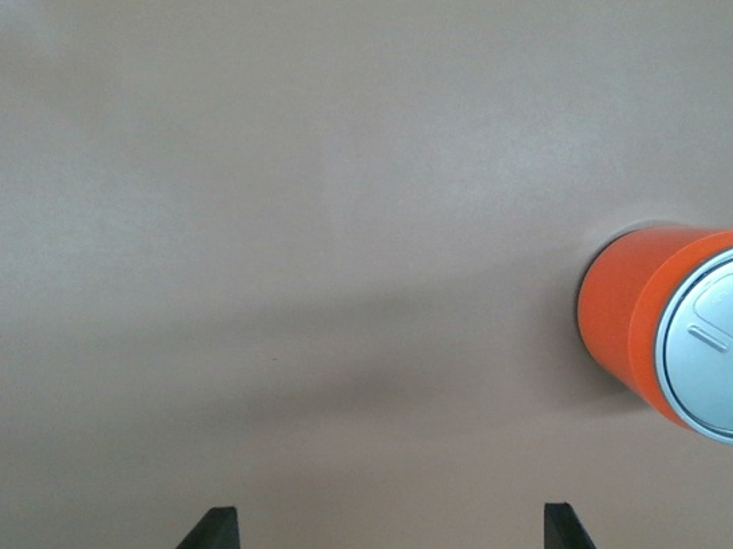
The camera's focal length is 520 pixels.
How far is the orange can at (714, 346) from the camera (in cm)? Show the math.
True size ≈ 17.0 cm
Opposite edges: (714, 229), (714, 438)
Size in the image = 438 - 229 = 209 px
Depth = focal length · true size / size in the image = 520 · 17.0 / 209 = 42.3 cm
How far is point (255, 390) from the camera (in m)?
0.634
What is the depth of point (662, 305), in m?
0.404
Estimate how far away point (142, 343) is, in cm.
62.6
